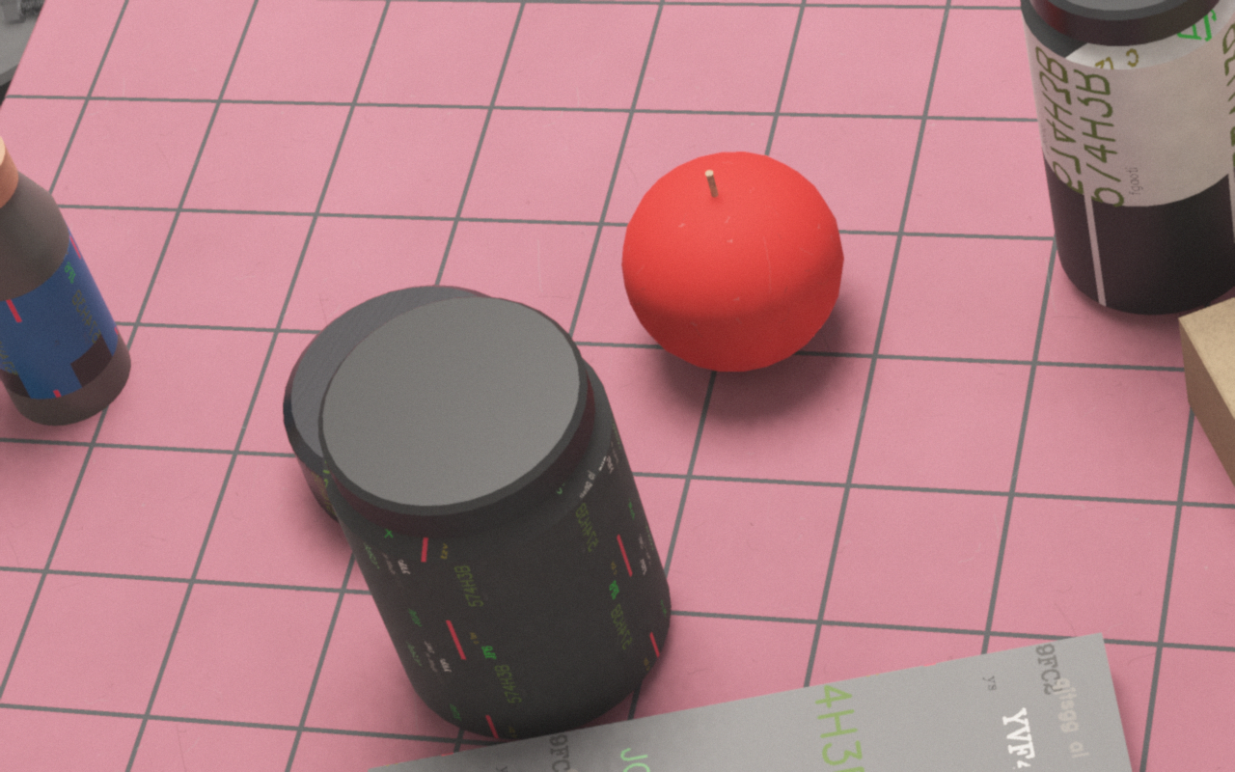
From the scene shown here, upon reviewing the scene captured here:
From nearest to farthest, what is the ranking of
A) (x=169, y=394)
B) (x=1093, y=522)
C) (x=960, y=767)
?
(x=960, y=767), (x=1093, y=522), (x=169, y=394)

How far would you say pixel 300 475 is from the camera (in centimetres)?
112.9

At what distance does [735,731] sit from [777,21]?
0.31 meters

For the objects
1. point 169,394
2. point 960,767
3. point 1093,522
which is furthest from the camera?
point 169,394

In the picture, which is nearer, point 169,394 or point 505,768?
point 505,768

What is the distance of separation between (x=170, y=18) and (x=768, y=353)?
31.2 cm

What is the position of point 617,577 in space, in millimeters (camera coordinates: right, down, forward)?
(0, 56, 1008)

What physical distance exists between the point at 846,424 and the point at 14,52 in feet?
4.46

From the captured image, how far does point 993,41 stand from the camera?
1.19 meters

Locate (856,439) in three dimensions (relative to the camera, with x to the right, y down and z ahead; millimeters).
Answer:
(76, 17, 1093)

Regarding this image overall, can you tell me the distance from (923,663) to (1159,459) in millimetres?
101

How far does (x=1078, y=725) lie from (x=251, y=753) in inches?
10.14

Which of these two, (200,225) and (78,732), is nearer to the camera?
(78,732)

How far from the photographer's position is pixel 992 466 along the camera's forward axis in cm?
107.6

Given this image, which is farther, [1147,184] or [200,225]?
[200,225]

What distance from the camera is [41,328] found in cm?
112.6

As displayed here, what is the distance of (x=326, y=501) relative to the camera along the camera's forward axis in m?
1.10

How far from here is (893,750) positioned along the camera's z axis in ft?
3.27

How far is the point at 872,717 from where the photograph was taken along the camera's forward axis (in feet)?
3.29

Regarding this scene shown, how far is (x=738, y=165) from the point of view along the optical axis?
108.9 cm

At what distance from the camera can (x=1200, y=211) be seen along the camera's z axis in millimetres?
1058

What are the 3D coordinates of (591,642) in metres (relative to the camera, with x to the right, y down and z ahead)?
(-0.008, 0.076, 1.014)

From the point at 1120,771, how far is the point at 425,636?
204 mm
